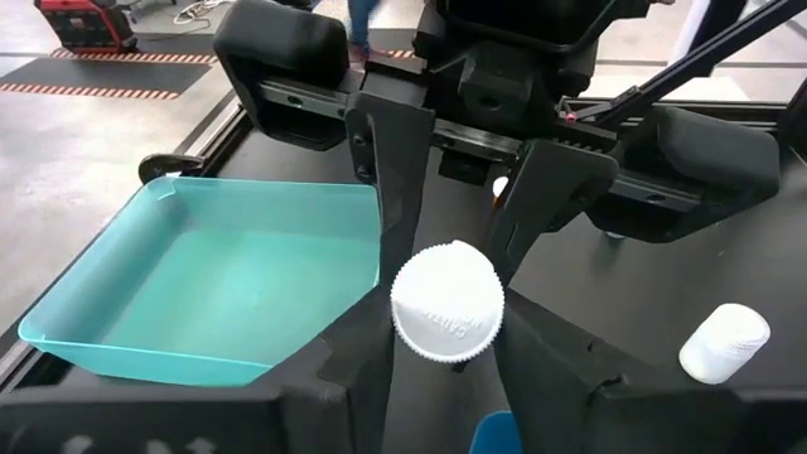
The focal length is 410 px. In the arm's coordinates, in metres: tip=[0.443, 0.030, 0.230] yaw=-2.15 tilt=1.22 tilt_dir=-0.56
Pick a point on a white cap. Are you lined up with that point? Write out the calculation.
White cap: at (449, 303)
Spot straight below the gripper: (444, 301)
Error right in the image: about 0.000 m
Error up in the image: about -0.012 m
Image right, in the arm's axes = (cos(yaw), sin(yaw)) = (cos(-2.15), sin(-2.15)) = (-0.547, -0.837)
Image up, in the arm's axes = (-sin(yaw), cos(yaw)) = (0.837, -0.547)
Move = error right * image right + error up * image up = 0.000 * (-0.547, -0.837) + (-0.012) * (0.837, -0.547) = (-0.010, 0.007) m
Goal = tip + move = (0.443, 0.030) + (-0.010, 0.007) = (0.433, 0.037) m
Length of the move = sqrt((-0.010)^2 + 0.007^2) = 0.012 m
Lined up (within 0.02 m)? 0.012 < 0.02, so yes
